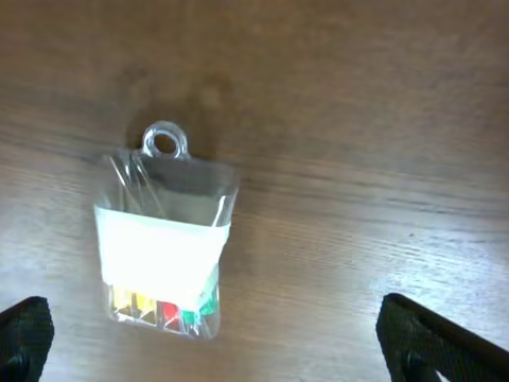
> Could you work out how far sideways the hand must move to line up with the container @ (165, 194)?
Left 2.7 centimeters
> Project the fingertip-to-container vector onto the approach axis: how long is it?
9.4 centimeters
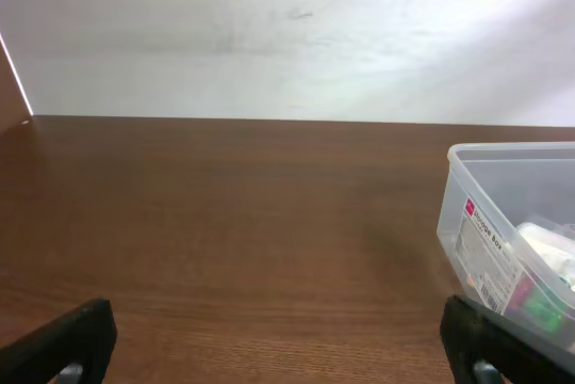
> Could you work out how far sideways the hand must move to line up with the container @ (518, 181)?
Right 23.1 centimeters
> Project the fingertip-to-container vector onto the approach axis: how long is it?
23.5 centimeters
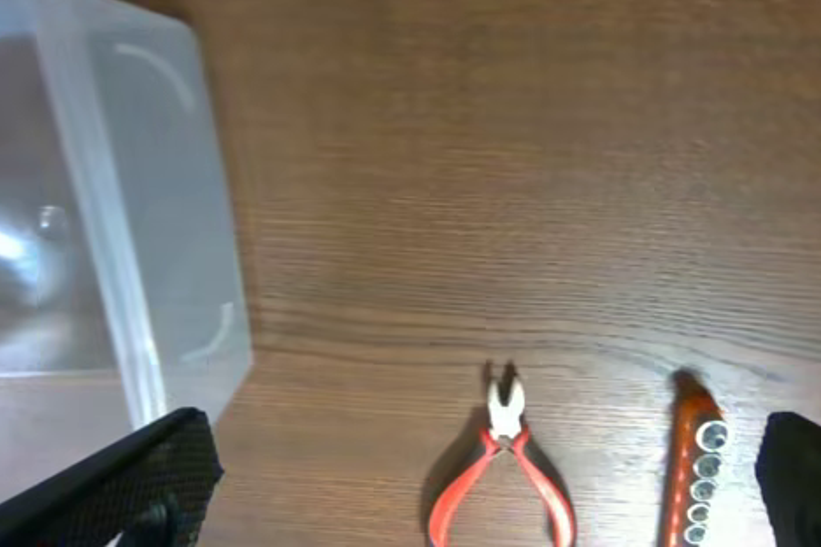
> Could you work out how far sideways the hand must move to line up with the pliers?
Right 1.0 centimeters
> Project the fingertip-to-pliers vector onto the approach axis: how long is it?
13.8 centimeters
